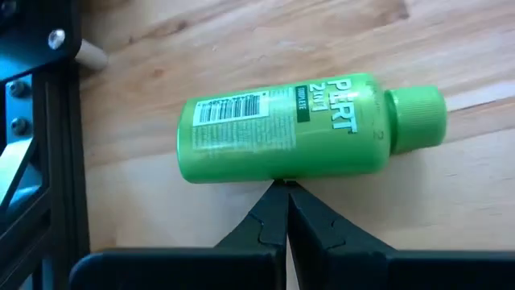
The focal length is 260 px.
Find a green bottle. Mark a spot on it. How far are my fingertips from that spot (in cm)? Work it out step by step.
Where the fingertips would meet: at (283, 193), depth ≈ 11.0 cm
Green bottle: at (310, 126), depth ≈ 8.6 cm
Ahead = object depth − fingertip depth = 8.6 − 11.0 = -2.4 cm
Right of the fingertips ≈ 0.7 cm
Down from the fingertips ≈ -2.6 cm
Straight-line distance = √(ahead² + right² + down²) = √((-2.4)² + 0.7² + (-2.6)²) = 3.6 cm
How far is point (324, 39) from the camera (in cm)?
12.2
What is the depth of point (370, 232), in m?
0.112
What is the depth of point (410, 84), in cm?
11.2
